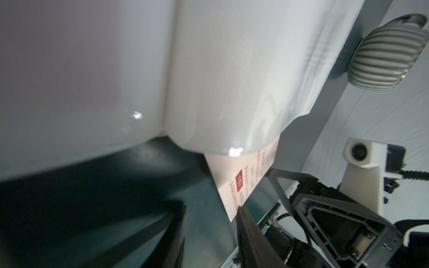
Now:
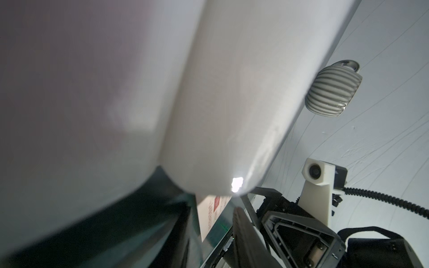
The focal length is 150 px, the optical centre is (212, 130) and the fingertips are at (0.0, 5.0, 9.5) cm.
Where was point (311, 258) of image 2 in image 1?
[355, 247]
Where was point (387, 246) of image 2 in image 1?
out of view
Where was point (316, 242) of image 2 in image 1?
[361, 229]
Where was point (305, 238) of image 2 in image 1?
[348, 224]
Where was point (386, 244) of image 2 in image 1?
out of view
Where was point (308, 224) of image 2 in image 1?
[350, 209]
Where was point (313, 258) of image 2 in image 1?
[358, 246]
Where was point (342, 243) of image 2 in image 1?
[398, 234]
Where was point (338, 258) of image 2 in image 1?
[392, 250]
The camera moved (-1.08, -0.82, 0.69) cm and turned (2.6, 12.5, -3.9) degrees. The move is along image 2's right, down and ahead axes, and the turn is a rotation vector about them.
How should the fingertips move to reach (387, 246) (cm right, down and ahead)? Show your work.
In image 1: out of view, so can't triangulate
Depth by eye ≈ 18.2 cm
Right of the camera ≈ 21.3 cm
Down from the camera ≈ 13.3 cm
Offset = (right, down, depth) − fingertips = (21.3, 13.3, 18.2) − (0.0, 5.0, 9.5) = (21.3, 8.3, 8.7) cm
Between the fingers? no
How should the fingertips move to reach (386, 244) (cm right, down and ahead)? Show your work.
In image 1: out of view, so can't triangulate
Depth by eye ≈ 18.5 cm
Right of the camera ≈ 21.5 cm
Down from the camera ≈ 13.2 cm
Offset = (right, down, depth) − fingertips = (21.5, 13.2, 18.5) − (0.0, 5.0, 9.5) = (21.5, 8.2, 9.0) cm
Between the fingers? no
